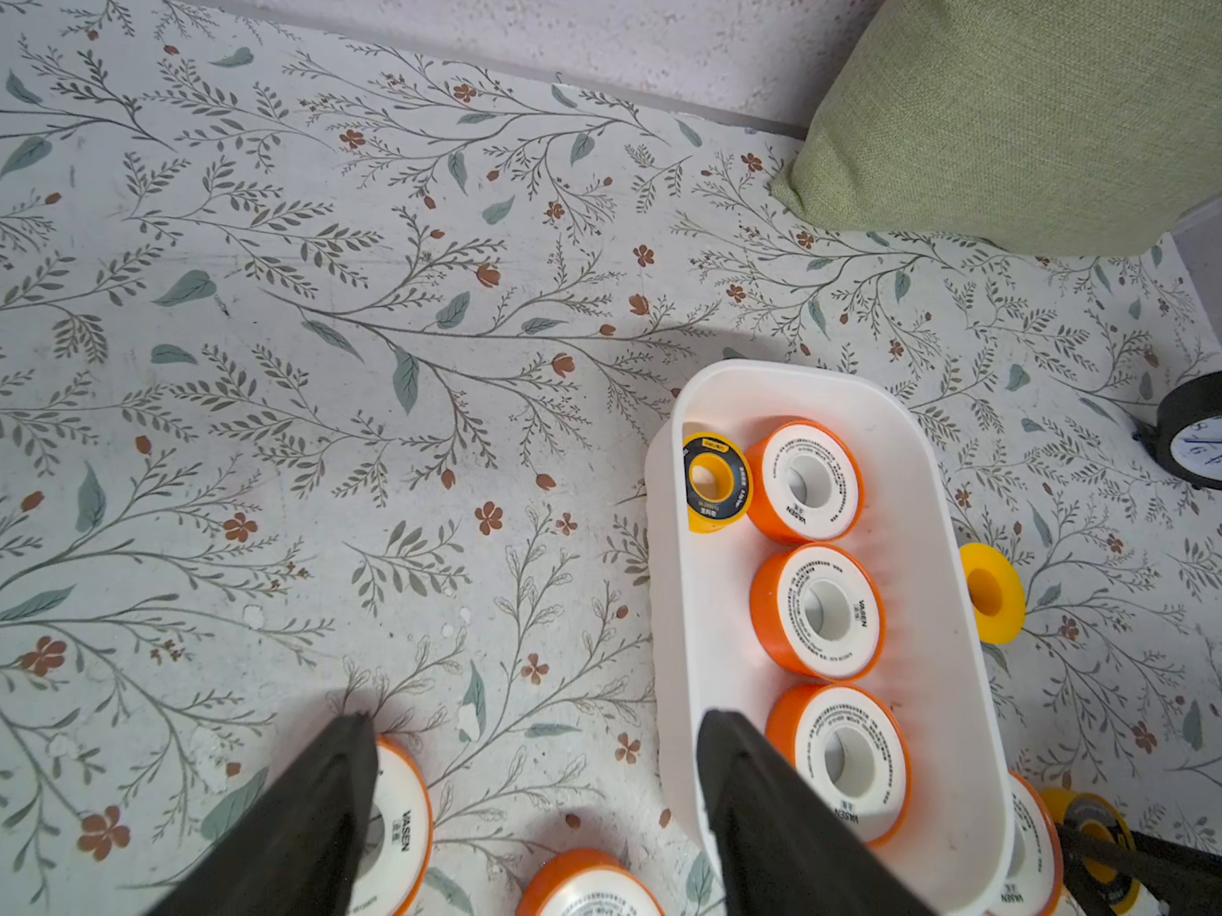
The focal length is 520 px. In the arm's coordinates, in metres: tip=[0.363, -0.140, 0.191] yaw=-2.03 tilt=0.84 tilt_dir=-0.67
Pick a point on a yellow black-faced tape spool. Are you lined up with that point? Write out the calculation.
Yellow black-faced tape spool: at (719, 484)
Where the gripper would land, going straight down: (470, 679)
Offset right in the picture ≈ 0.145 m
Offset up in the picture ≈ 0.102 m
Picture right, in the arm's axes = (cos(yaw), sin(yaw)) = (cos(-2.03), sin(-2.03)) = (-0.443, -0.896)
Picture up, in the arm's axes = (-sin(yaw), cos(yaw)) = (0.896, -0.443)
Move = offset right × picture right + offset up × picture up = 0.145 × (-0.443, -0.896) + 0.102 × (0.896, -0.443) = (0.027, -0.175) m
New position = tip + move = (0.363, -0.140) + (0.027, -0.175) = (0.390, -0.315) m
Distance to move = √(0.027² + (-0.175)²) = 0.177 m
Lined up (within 0.02 m)? 0.177 ≥ 0.02, so no
